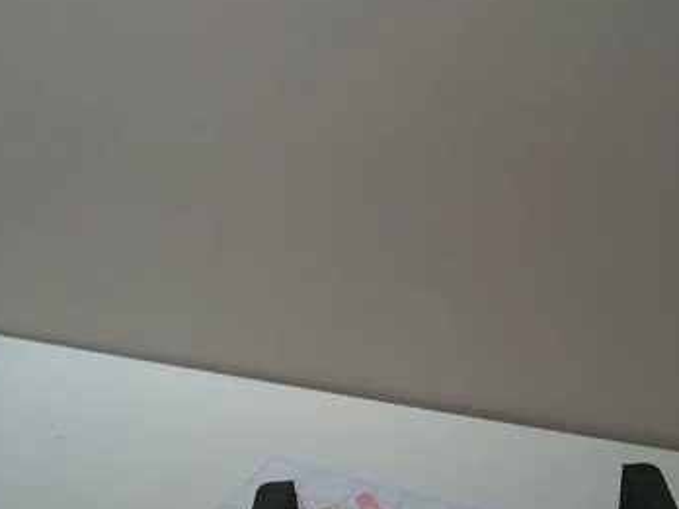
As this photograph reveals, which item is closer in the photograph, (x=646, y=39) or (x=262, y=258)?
(x=646, y=39)

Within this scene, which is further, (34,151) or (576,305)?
(34,151)

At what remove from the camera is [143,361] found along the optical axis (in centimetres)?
76.7

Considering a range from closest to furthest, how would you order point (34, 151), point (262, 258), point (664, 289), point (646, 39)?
point (646, 39) → point (664, 289) → point (262, 258) → point (34, 151)

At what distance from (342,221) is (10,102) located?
327 millimetres

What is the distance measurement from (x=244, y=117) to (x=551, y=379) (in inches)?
13.00

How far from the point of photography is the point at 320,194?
64.4 centimetres

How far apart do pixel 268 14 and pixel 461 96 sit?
0.536ft

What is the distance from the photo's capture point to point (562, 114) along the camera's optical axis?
1.786ft

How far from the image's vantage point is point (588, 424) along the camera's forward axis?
0.612 m

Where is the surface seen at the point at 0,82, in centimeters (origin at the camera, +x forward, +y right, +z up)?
(73.2, -29.7, 15.1)

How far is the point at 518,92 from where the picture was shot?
552 mm

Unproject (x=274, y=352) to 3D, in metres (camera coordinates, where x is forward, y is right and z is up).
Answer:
(0.713, -0.058, -0.090)

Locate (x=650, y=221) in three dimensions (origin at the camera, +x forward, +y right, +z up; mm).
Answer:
(542, 228, 25)

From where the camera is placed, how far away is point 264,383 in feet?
2.331

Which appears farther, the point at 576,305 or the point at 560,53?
the point at 576,305

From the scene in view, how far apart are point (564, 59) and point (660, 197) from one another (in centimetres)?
12.1

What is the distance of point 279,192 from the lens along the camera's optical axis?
0.658m

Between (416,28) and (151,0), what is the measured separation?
8.78 inches

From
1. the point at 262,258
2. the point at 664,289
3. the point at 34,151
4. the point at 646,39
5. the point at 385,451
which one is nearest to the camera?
the point at 646,39

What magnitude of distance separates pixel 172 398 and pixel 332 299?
6.58 inches

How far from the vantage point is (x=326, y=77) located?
608 mm

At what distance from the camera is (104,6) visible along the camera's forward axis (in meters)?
0.665
